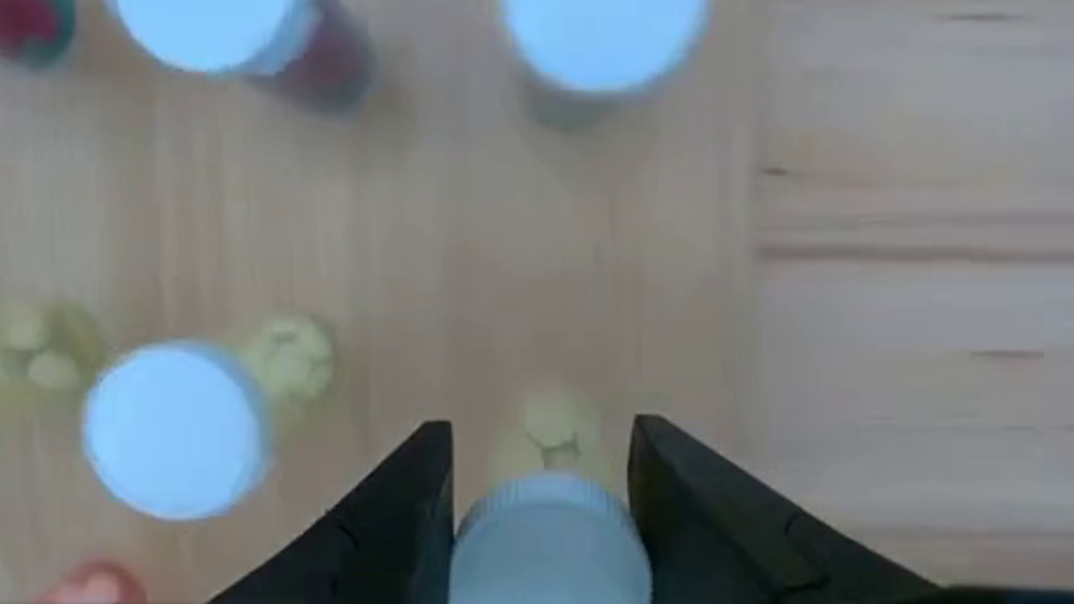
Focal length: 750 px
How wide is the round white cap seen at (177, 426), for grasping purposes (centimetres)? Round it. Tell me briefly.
Around 3 cm, I'd say.
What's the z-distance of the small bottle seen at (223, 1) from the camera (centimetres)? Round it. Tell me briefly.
Roughly 10 cm.
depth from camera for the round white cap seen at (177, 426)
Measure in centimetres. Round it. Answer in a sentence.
I'd estimate 11 cm.
